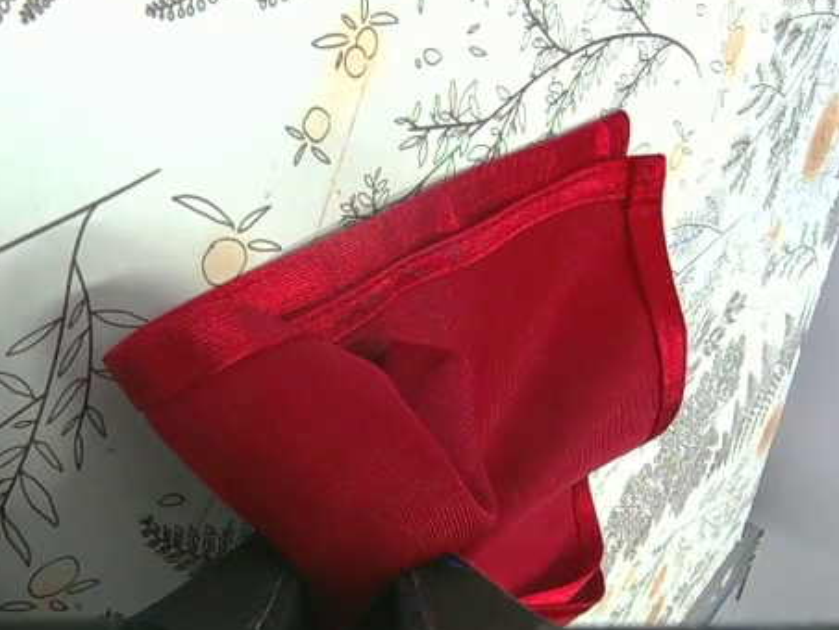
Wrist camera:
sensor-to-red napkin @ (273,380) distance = 108 mm.
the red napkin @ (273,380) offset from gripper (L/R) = Left by 11 mm.
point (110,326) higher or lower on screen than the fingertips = Higher.
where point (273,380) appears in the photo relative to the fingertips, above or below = Above.
